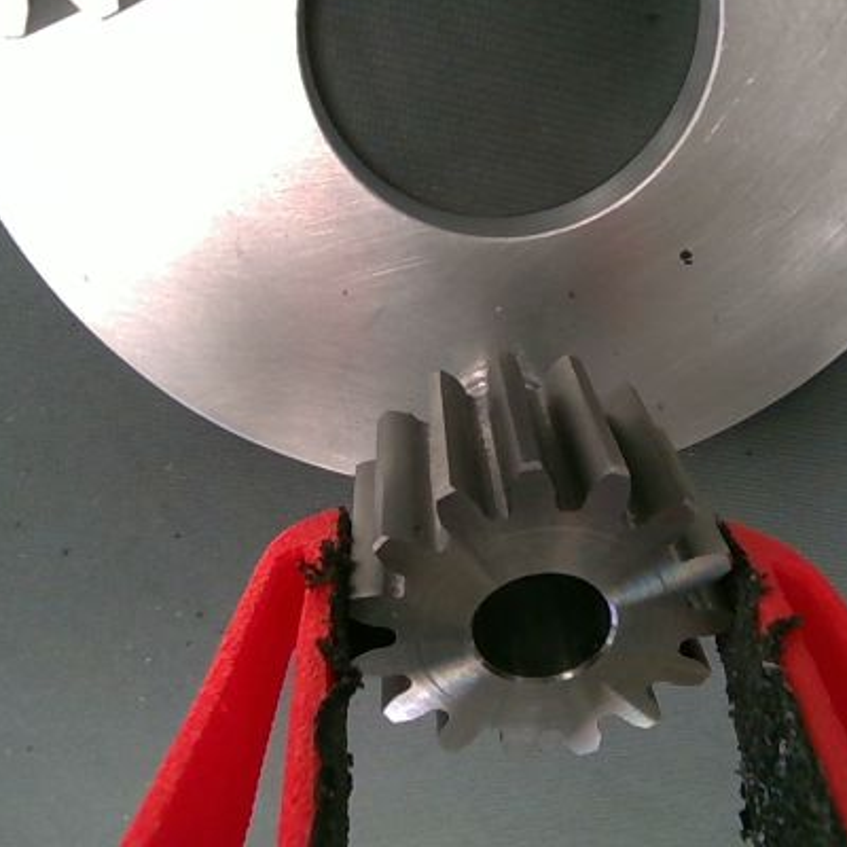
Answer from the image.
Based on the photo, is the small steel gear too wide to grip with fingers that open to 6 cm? No
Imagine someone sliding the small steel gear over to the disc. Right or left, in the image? Left
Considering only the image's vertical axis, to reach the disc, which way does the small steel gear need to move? Up
